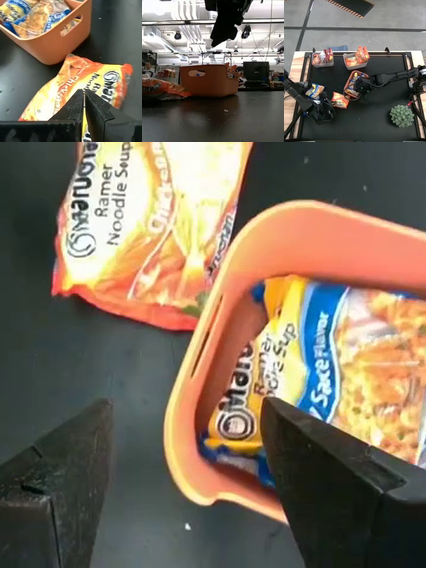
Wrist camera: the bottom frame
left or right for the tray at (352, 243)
right

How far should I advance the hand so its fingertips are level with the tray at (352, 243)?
9.2 centimetres

